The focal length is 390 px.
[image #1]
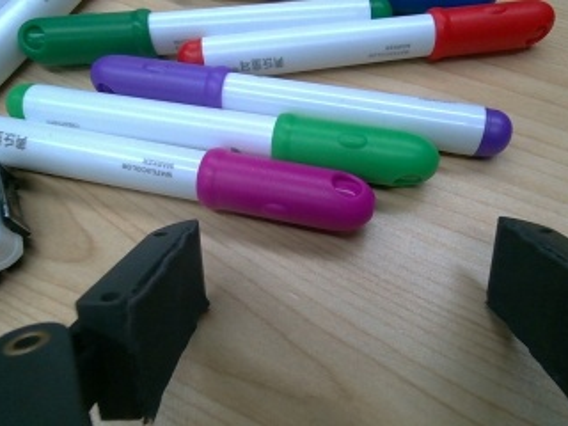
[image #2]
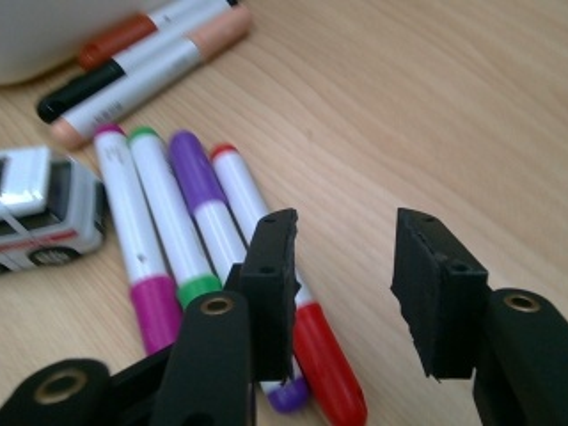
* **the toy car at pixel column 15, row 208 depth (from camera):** 14.6 cm
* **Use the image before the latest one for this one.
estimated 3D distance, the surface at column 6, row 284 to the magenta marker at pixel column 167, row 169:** 5.5 cm
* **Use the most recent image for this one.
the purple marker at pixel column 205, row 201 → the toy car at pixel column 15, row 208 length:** 6.8 cm
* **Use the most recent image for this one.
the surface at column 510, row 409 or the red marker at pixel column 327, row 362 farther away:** The red marker at pixel column 327, row 362
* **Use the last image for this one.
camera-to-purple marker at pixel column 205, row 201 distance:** 17.3 cm
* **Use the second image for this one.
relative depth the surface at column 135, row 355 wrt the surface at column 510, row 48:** -8.7 cm
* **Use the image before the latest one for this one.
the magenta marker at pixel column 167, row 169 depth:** 11.1 cm
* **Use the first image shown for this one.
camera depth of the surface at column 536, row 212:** 11.2 cm
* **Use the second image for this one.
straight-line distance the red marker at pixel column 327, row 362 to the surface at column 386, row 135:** 12.5 cm
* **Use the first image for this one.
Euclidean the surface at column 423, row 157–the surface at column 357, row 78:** 5.3 cm
